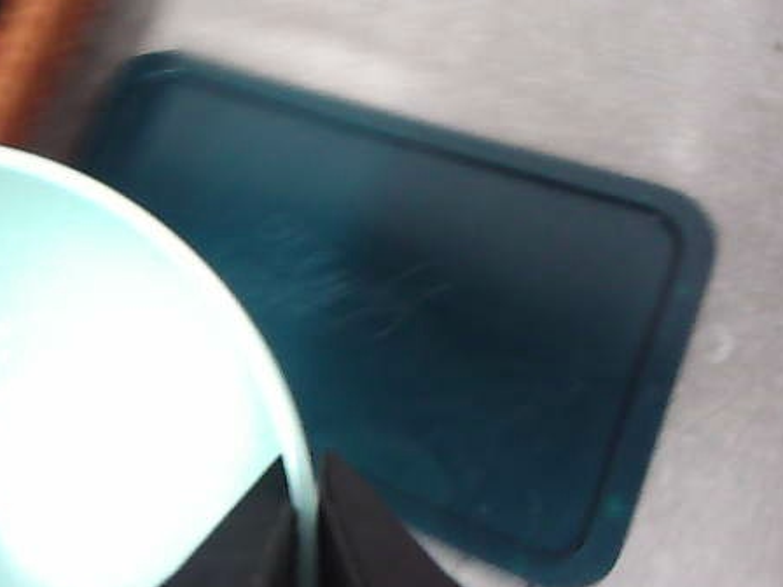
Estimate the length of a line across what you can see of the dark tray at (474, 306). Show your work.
Physical size ≈ 14.4 cm
Opposite edges: (317, 454), (421, 125)
Size in the image = √((421 − 317)² + (454 − 125)²) = 345 px
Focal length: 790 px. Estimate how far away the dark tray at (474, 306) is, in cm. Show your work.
Depth = focal length × physical size ÷ size in the image = 790 × 14.4 ÷ 345 = 33.0 cm
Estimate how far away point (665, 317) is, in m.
0.295
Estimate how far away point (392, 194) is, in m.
0.332
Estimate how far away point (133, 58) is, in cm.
37.0
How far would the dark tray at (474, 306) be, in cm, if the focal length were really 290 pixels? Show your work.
Depth = focal length × physical size ÷ size in the image = 290 × 14.4 ÷ 345 = 12.1 cm
